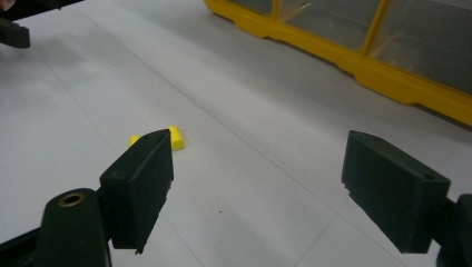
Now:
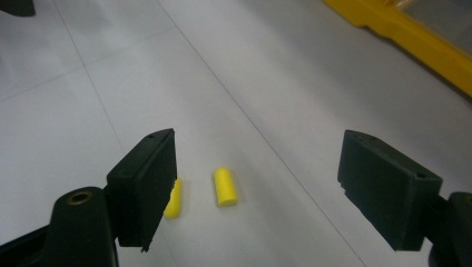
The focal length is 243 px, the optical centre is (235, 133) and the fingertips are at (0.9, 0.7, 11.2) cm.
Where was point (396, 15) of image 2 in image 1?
[280, 25]
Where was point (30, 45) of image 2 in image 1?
[20, 79]
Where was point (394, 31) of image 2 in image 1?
[283, 35]
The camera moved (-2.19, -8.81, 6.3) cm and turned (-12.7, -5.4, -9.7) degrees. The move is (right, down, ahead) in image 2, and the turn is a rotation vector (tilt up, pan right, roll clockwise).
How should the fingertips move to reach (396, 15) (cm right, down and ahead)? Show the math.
In image 1: (280, 25)
Lens distortion: small
Corrected for the turn = (280, 25) rotated by (12.7, 5.4, 9.7) degrees = (338, -39)
Parallax in x = 338 − 396 = -58 px
Pixels from centre = 338 − 235 = 103 px
Depth = (focal length × move right − pixels from centre × move ahead) / parallax = (243 × (-2.19) − 103 × 6.3) / (-58) = (-532.17 − 648.9) / (-58) = -1181.07 / (-58) = 20.4 cm
Right of the camera ≈ 13.7 cm
Down from the camera ≈ -10.0 cm
Offset = (right, down, depth) − fingertips = (13.7, -10.0, 20.4) − (0.9, 0.7, 11.2) = (12.8, -10.7, 9.2) cm
Between the fingers? no
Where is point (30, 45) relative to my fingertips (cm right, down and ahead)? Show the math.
In image 1: (20, 79)
Lens distortion: small
Corrected for the turn = (20, 79) rotated by (12.7, 5.4, 9.7) degrees = (57, -10)
Parallax in y = -10 − 45 = -55 px
Pixels from centre = -10 − 133 = -143 px
Depth = (focal length × move down − pixels from centre × move ahead) / parallax = (243 × (-8.81) − (-143) × 6.3) / (-55) = (-2140.83 − (-900.9)) / (-55) = -1239.93 / (-55) = 22.5 cm
Right of the camera ≈ -19.2 cm
Down from the camera ≈ -8.3 cm
Offset = (right, down, depth) − fingertips = (-19.2, -8.3, 22.5) − (0.9, 0.7, 11.2) = (-20.1, -9.0, 11.3) cm
Between the fingers? no
